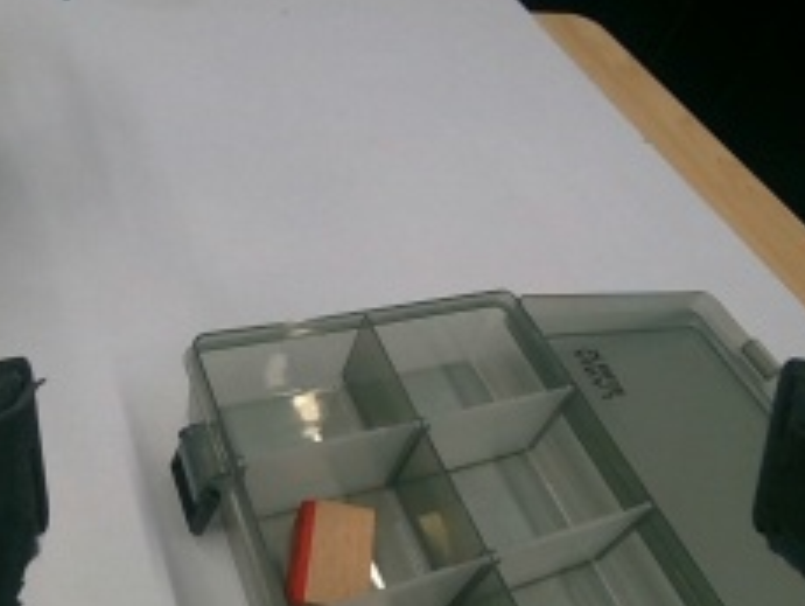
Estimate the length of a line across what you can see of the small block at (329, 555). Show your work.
Real size ~ 2.4 cm
Endpoints: (292, 555), (369, 555)
Size in the image = 369 - 292 = 77 px
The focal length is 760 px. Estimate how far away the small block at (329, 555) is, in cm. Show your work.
Distance from the camera = focal length * real size / size in the image = 760 * 2.4 / 77 = 23.7 cm
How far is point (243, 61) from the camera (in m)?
0.44
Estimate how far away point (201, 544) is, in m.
0.25
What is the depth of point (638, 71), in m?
0.60
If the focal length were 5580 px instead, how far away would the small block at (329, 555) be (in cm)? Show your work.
Distance from the camera = focal length * real size / size in the image = 5580 * 2.4 / 77 = 173.9 cm
